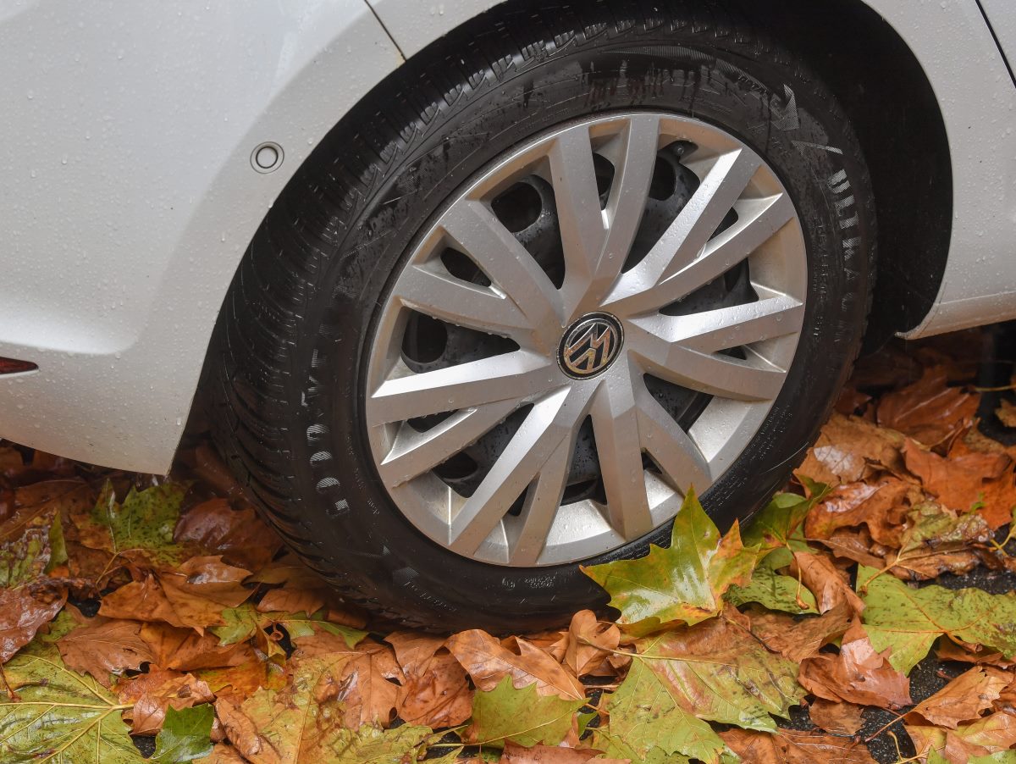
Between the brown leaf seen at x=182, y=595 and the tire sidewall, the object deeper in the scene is the brown leaf.
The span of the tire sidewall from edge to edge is 0.5 metres.
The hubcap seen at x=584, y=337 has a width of 0.4 metres.
